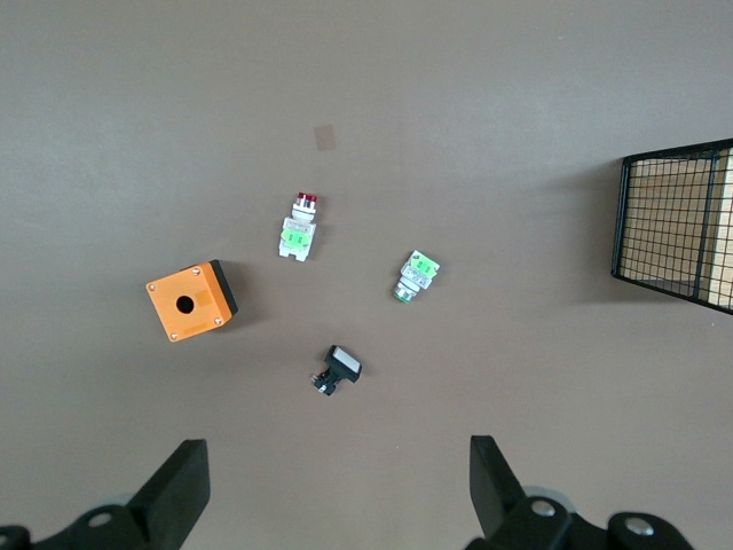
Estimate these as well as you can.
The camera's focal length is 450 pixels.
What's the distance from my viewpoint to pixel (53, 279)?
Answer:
~0.582 meters
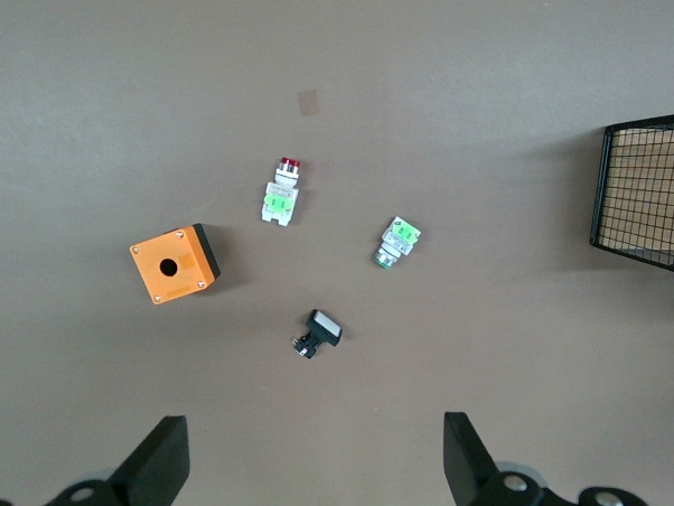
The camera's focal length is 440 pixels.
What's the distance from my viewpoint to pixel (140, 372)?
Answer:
~0.618 meters
